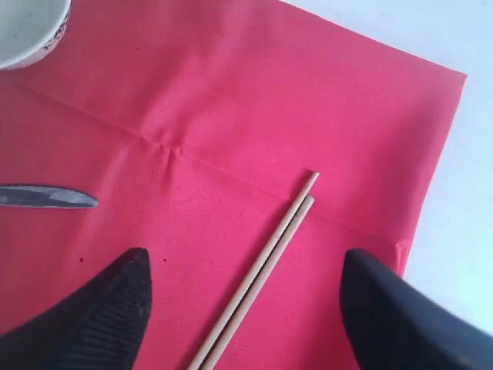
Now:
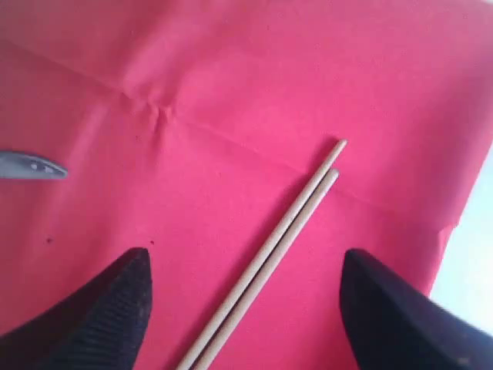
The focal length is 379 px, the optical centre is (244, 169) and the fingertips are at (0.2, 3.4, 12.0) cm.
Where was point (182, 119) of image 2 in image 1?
[188, 157]
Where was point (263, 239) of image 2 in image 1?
[256, 256]
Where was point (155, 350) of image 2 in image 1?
[167, 354]
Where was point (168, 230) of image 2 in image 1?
[177, 249]
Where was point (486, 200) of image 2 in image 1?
[435, 219]
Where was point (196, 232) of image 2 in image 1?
[201, 251]
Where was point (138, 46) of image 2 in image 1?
[152, 100]
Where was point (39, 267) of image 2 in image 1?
[73, 283]
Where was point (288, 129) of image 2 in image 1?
[273, 164]
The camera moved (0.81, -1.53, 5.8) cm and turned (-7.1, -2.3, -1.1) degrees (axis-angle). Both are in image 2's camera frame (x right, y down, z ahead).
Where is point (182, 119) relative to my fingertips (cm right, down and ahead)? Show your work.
In image 1: (188, 157)
Lens distortion: small
Corrected for the turn = (188, 157) rotated by (7.1, 2.3, 1.1) degrees = (204, 109)
Parallax in x = 204 - 182 = 22 px
Pixels from centre = 204 - 244 = -40 px
Depth = (focal length * move right - pixels from centre * move ahead) / parallax = (379 * 0.81 - (-40) * 5.8) / 22 = (306.99 - (-232)) / 22 = 538.99 / 22 = 24.5 cm
Right of the camera = (x - centre x) * depth / focal length = (182 - 244) * 24.5 / 379 = -4.0 cm
Down from the camera = (y - centre y) * depth / focal length = (119 - 169) * 24.5 / 379 = -3.2 cm
From the fingertips = (right, down, depth) - fingertips = (-4.0, -3.2, 24.5) - (0.2, 3.4, 12.0) = (-4.2, -6.6, 12.5) cm
Would the fingertips close on that exact spot? no
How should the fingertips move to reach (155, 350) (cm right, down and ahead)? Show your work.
In image 1: (167, 354)
Lens distortion: small
Corrected for the turn = (167, 354) rotated by (7.1, 2.3, 1.1) degrees = (183, 297)
Parallax in y = 297 - 350 = -53 px
Pixels from centre = 297 - 169 = 128 px
Depth = (focal length * move down - pixels from centre * move ahead) / parallax = (379 * (-1.53) - 128 * 5.8) / (-53) = (-579.87 - 742.4) / (-53) = -1322.27 / (-53) = 24.9 cm
Right of the camera ~ -5.8 cm
Down from the camera ~ 11.7 cm
From the fingertips = (right, down, depth) - fingertips = (-5.8, 11.7, 24.9) - (0.2, 3.4, 12.0) = (-6.0, 8.3, 12.9) cm
Would the fingertips close on that exact spot? no
